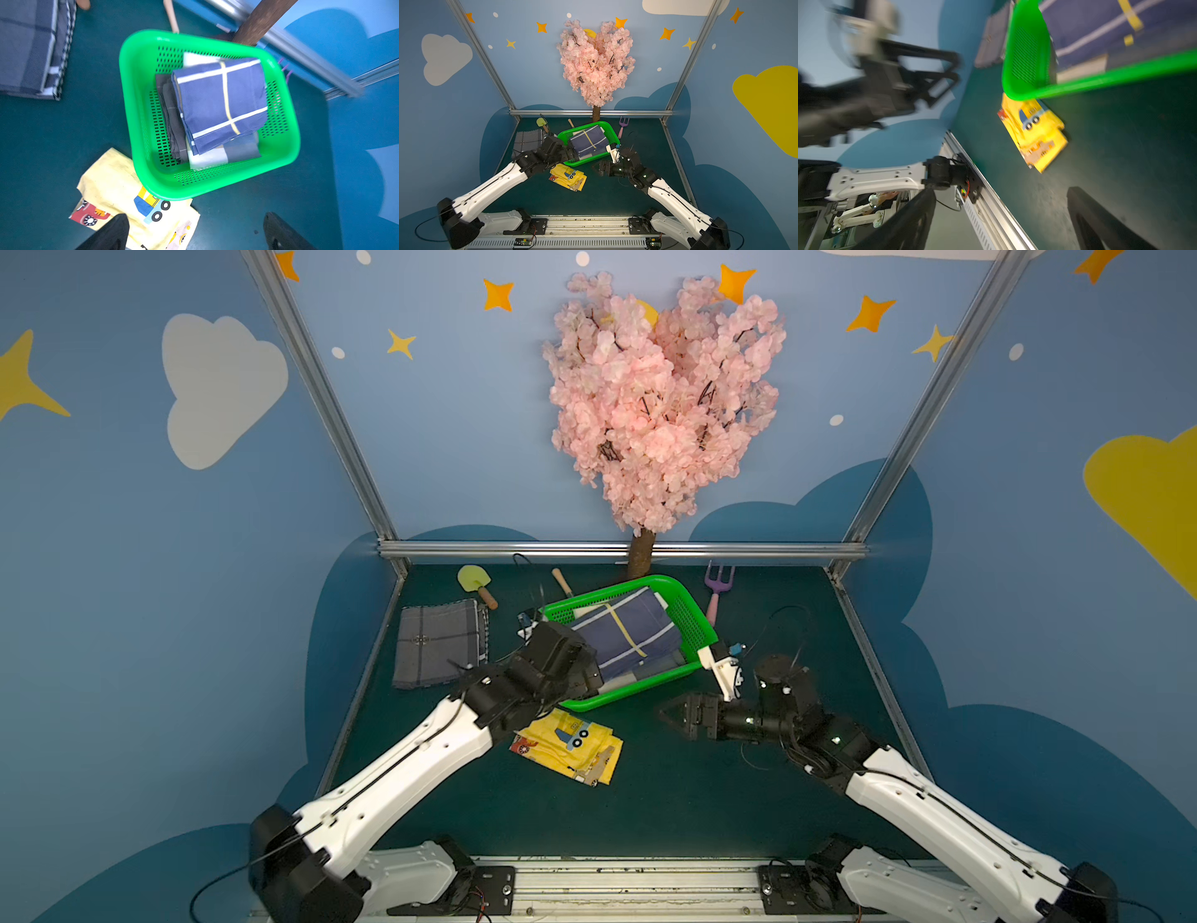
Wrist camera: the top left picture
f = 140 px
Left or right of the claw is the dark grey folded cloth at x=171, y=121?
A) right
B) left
B
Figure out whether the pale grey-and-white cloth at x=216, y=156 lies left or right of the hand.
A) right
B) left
A
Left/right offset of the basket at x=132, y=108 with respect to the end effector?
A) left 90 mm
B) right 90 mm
A
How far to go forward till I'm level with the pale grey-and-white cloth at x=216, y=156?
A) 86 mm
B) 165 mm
B
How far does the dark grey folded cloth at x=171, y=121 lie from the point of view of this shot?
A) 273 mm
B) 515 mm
A
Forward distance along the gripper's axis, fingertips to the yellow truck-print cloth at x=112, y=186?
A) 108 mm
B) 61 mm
A
